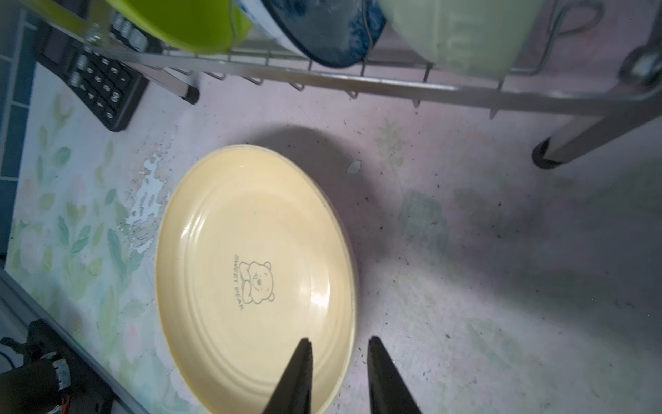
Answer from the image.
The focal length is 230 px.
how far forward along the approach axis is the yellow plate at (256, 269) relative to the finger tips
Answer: 9.9 centimeters
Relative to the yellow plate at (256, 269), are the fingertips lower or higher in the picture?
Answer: lower
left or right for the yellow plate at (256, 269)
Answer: left
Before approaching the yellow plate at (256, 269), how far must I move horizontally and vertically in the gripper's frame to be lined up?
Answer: left 6.7 centimeters, down 4.0 centimeters
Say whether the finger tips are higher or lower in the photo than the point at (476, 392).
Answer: higher
